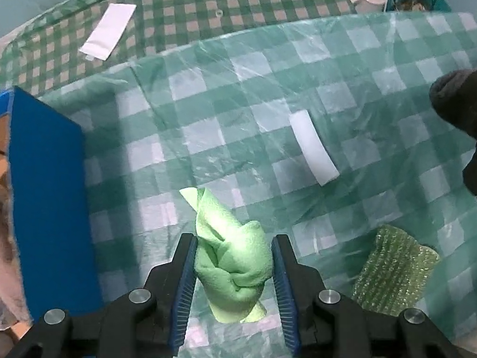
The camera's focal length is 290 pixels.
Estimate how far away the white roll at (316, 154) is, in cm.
26.0
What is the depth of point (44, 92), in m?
0.71
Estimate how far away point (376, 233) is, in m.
0.24
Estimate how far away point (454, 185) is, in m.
0.24
